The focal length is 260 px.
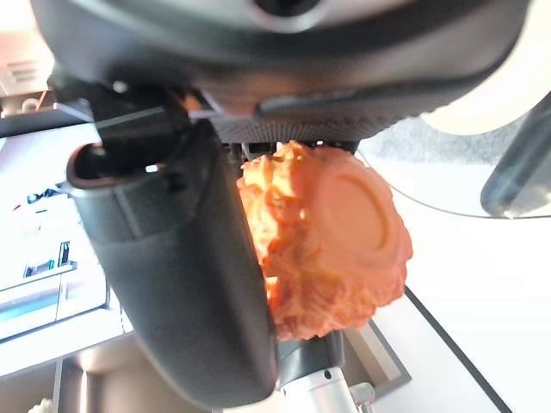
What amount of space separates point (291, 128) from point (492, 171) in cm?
32.9

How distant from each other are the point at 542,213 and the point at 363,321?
0.319 m

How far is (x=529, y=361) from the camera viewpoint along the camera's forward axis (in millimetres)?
621

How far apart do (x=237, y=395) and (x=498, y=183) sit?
0.355 m

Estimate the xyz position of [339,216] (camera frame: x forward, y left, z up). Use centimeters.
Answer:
(9.9, -2.5, -0.1)

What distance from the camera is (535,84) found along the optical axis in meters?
0.225

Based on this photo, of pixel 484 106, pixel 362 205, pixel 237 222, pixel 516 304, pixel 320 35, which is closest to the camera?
pixel 320 35

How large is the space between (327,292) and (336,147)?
0.061 m

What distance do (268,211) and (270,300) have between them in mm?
32

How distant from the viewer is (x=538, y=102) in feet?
0.738

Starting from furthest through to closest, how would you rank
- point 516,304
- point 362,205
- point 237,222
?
point 516,304
point 362,205
point 237,222

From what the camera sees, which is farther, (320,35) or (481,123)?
(481,123)

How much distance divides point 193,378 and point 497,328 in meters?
0.909

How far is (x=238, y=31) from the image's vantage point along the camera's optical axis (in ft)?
0.123

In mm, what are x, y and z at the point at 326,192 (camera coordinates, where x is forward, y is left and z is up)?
(101, -21, 9)

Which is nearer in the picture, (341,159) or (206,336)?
(206,336)

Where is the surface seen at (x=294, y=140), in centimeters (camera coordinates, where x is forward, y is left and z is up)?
(10.5, -0.8, 3.0)

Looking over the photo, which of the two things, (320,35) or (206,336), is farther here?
(206,336)

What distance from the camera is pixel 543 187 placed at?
0.257 meters

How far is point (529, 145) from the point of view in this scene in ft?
0.800

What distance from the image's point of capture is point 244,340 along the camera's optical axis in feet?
0.223

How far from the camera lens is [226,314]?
0.062m

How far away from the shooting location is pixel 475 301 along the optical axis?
721 millimetres
